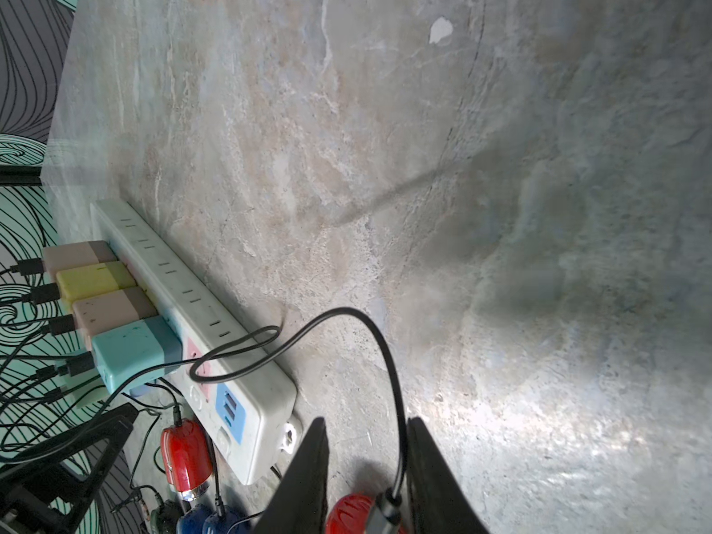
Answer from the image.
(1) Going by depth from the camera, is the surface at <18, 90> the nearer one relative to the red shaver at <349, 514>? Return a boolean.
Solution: False
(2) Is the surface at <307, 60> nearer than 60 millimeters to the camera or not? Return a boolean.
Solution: False
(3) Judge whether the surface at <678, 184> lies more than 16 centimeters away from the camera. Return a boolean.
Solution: False
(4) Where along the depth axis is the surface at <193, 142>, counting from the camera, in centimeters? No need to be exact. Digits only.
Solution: 23
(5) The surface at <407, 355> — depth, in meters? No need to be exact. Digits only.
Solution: 0.14
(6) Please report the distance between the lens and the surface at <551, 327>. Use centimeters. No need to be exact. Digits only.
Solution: 10
